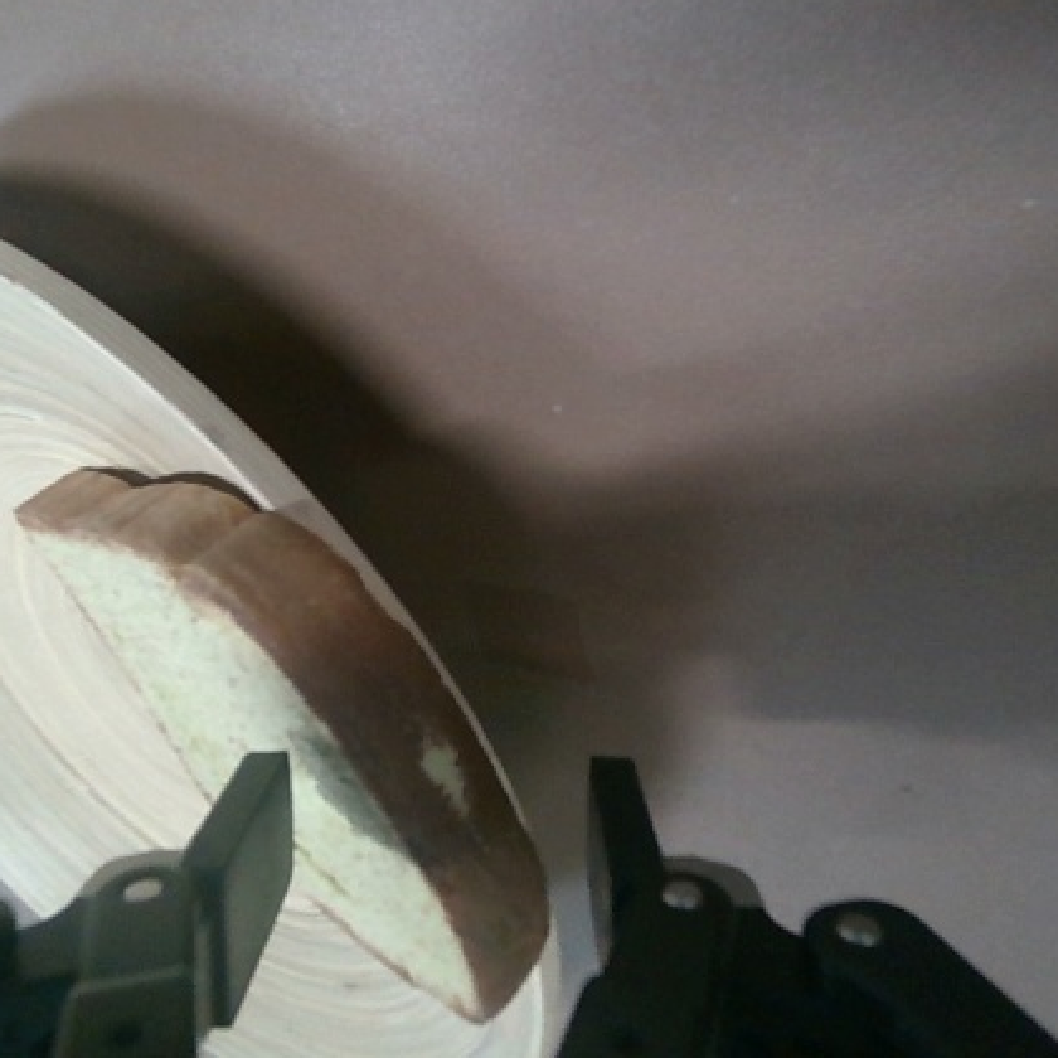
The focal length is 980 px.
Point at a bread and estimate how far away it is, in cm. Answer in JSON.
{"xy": [253, 641], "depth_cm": 14.7}
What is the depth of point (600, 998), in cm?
9.1
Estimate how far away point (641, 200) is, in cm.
15.2
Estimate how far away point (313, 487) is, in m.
0.229
